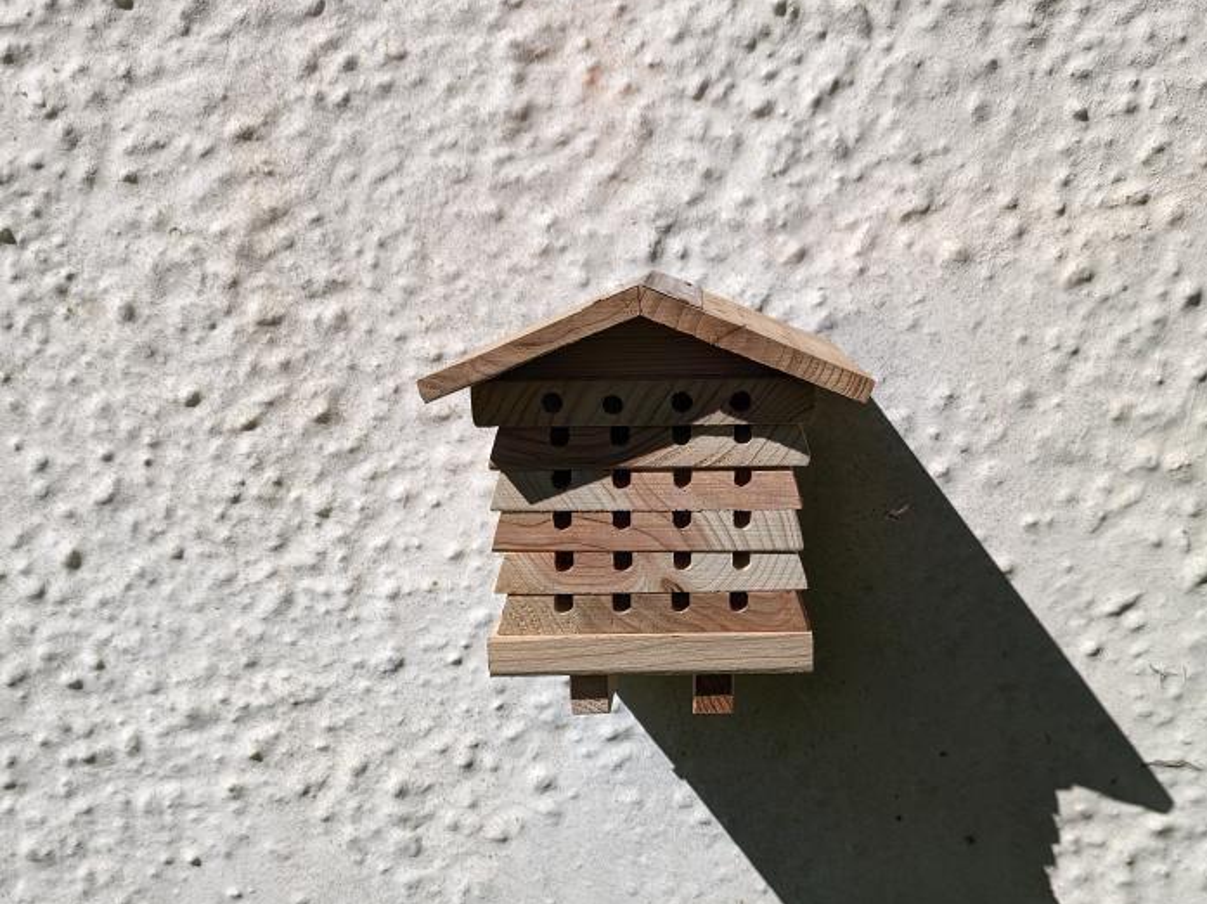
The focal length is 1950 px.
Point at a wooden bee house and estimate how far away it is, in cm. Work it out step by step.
Pixel: (651, 489)
Edge pixels: (606, 707), (658, 276)
Size in the image = √((658 - 606)² + (707 - 276)²) = 434 px
Real size ≈ 18.5 cm
Depth = focal length · real size / size in the image = 1950 · 18.5 / 434 = 83.1 cm
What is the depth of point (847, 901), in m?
0.984
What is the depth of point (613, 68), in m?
0.931
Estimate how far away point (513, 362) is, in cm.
79.9
